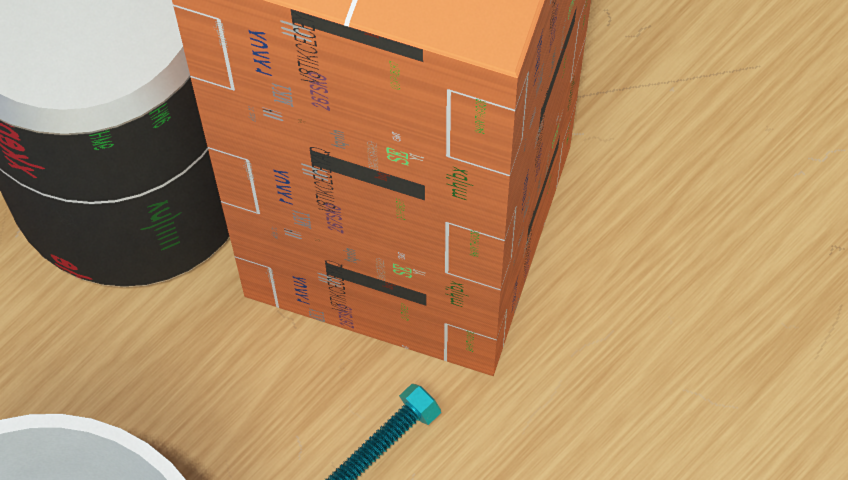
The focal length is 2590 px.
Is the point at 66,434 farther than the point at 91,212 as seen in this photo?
No

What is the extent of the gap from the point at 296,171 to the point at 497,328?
8.5 cm

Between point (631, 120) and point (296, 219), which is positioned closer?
point (296, 219)

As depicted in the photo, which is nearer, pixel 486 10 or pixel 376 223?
pixel 486 10

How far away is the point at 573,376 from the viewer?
66.5 cm

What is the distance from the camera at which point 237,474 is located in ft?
2.156

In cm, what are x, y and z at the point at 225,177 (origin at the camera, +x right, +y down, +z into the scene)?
(-4.4, -1.4, 58.0)

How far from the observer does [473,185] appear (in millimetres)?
530

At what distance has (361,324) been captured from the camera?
659mm

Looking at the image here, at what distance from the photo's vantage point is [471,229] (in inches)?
21.93

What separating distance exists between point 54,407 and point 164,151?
4.11 inches

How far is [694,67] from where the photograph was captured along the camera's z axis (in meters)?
0.691

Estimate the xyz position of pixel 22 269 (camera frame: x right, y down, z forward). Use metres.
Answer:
(-0.104, 0.008, 0.674)

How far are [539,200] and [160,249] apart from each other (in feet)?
0.314

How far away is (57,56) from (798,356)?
0.216 metres

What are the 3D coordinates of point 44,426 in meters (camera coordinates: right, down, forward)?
(-0.082, 0.040, 0.562)

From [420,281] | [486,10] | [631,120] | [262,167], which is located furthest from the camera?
[631,120]

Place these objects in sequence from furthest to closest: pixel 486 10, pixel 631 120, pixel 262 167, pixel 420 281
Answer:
pixel 631 120 > pixel 420 281 > pixel 262 167 > pixel 486 10

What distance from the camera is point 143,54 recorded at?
22.10 inches

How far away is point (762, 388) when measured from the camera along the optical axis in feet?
2.177

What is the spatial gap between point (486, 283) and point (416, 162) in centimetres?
6.9

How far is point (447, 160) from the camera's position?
1.708ft

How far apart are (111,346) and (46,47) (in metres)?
0.126
